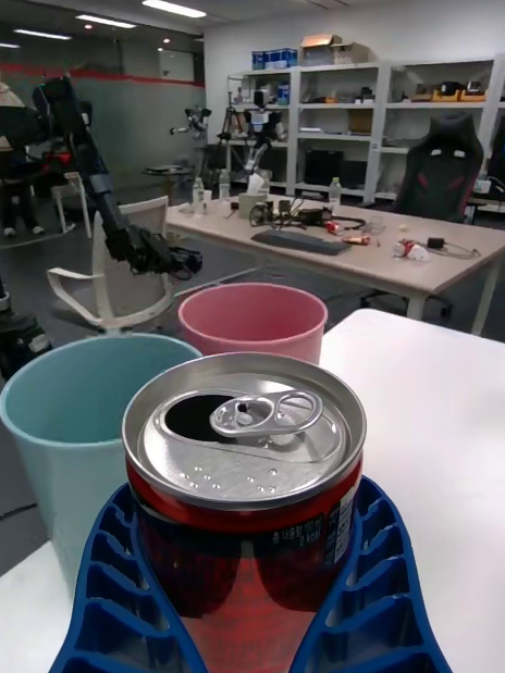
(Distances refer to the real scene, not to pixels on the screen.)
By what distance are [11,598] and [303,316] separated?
16.55 inches

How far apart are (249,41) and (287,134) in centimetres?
172.6

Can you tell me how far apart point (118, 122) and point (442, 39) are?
4.91 meters

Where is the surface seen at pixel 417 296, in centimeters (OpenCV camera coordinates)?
(57.0, -13.9, 147.8)

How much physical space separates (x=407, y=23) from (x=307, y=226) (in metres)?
5.54

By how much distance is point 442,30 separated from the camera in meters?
5.65

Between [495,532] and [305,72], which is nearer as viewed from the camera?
[495,532]

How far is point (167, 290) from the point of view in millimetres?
2145

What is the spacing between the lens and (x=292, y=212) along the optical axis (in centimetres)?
236.7

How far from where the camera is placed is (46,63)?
20.501ft

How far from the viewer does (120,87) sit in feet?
22.50

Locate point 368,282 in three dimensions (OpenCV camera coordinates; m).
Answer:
(0.432, -0.203, 1.596)

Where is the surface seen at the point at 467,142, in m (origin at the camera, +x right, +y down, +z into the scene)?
(1.392, -1.255, 2.759)

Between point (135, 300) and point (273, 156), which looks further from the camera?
point (273, 156)

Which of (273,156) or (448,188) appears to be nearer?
(448,188)

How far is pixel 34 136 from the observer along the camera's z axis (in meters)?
0.59

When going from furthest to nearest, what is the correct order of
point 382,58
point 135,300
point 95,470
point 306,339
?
1. point 382,58
2. point 135,300
3. point 306,339
4. point 95,470

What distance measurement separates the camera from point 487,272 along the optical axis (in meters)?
3.80

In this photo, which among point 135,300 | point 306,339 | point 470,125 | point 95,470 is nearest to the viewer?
point 95,470

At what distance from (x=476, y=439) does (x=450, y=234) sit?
1727 millimetres

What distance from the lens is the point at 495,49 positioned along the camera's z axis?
211.47 inches

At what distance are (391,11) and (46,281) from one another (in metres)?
5.93

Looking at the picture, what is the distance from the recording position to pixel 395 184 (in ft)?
21.88
